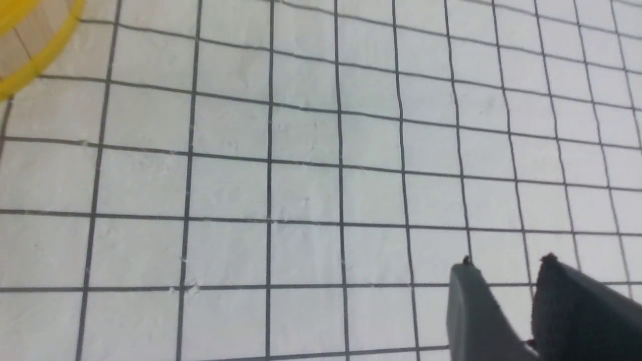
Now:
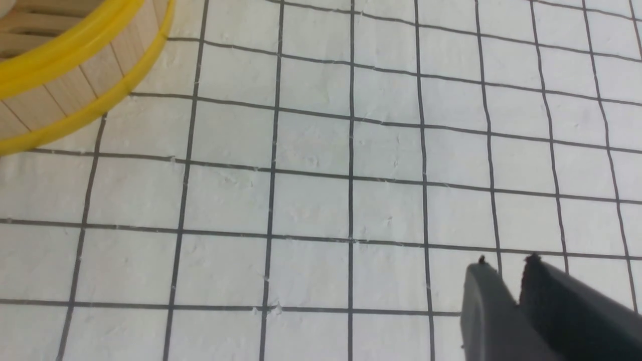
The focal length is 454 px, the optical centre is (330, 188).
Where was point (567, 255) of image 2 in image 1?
[469, 230]
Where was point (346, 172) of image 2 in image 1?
[264, 156]
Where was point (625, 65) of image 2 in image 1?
[527, 57]
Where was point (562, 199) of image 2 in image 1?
[465, 180]
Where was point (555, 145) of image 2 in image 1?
[461, 131]
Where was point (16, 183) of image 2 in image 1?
out of view
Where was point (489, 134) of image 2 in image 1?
[401, 120]
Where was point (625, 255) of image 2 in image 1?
[521, 229]
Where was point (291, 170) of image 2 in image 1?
[209, 154]
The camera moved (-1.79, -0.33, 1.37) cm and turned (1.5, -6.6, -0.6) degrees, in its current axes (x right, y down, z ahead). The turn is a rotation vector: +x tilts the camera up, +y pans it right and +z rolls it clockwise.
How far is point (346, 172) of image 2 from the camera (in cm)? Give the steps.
Match in image 1: (264, 156)
Lens distortion: small
Without the rotation = (264, 156) rotated by (-1.5, 6.6, 0.6) degrees = (317, 168)
Parallax in x = 317 - 346 = -29 px
Pixels from centre = 317 - 330 = -13 px
Depth = (focal length * move right - pixels from centre * move ahead) / parallax = (454 * (-1.79) - (-13) * 1.37) / (-29) = (-812.66 - (-17.81)) / (-29) = -794.85 / (-29) = 27.4 cm
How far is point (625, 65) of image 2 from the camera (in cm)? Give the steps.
Match in image 1: (527, 57)
Lens distortion: small
Without the rotation = (527, 57) rotated by (-1.5, 6.6, 0.6) degrees = (592, 65)
Parallax in x = 592 - 625 = -33 px
Pixels from centre = 592 - 330 = 262 px
Depth = (focal length * move right - pixels from centre * move ahead) / parallax = (454 * (-1.79) - 262 * 1.37) / (-33) = (-812.66 - 358.94) / (-33) = -1171.6 / (-33) = 35.5 cm
